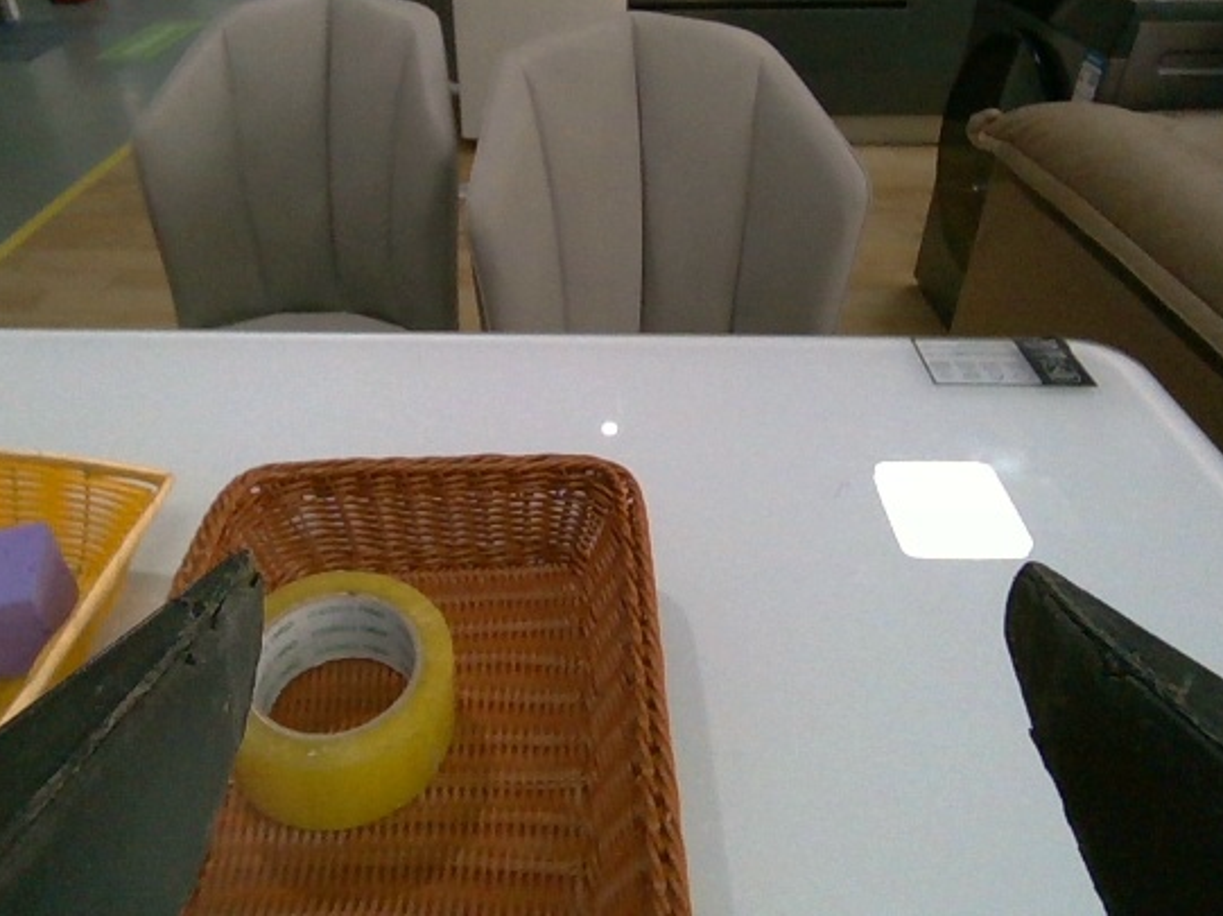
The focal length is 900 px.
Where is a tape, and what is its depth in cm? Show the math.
Location: (347, 754)
Edge pixels: (329, 831), (375, 575)
Apparent size = sqrt((375 - 329)**2 + (831 - 575)**2) = 260 px
Real size ~ 12.3 cm
Depth = focal length * real size / apparent size = 900 * 12.3 / 260 = 42.6 cm
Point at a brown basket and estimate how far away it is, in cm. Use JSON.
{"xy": [414, 478], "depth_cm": 54.2}
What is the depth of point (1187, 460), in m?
0.686
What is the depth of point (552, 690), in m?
0.479
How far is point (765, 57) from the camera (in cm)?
103.6
